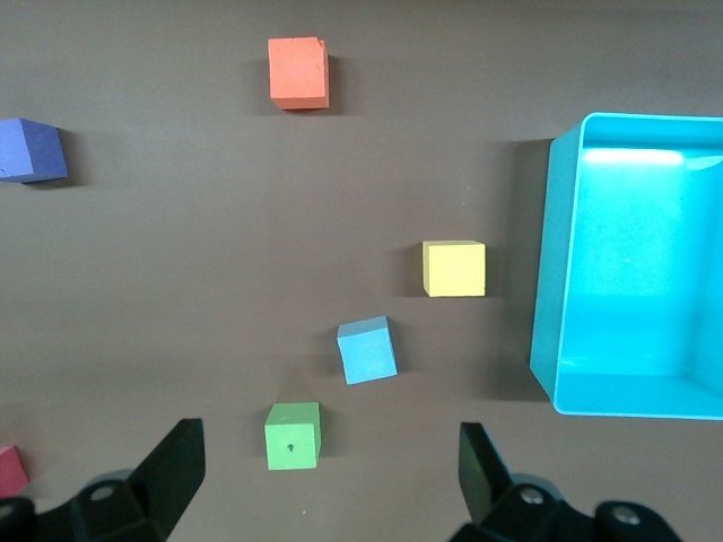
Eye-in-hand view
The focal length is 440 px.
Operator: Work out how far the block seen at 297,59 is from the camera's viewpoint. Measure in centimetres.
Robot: 46.4 centimetres
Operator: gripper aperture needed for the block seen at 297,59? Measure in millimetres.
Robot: 62 millimetres
